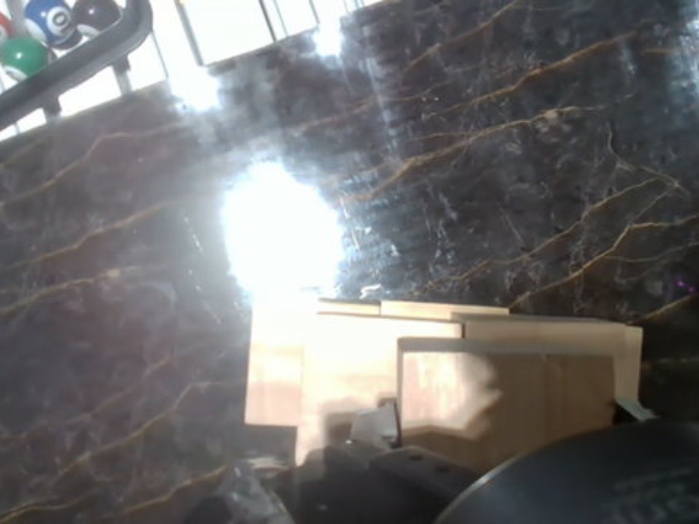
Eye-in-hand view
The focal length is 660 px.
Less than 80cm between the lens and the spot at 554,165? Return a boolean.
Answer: True
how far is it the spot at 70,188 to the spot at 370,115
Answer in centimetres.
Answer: ~17.2cm
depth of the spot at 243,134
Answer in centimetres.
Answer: Around 37.1cm.
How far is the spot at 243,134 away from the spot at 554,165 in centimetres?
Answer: ~17.3cm
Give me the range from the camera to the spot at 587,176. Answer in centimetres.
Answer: 36.0cm, roughly.
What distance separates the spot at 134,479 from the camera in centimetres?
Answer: 36.8cm from the camera.
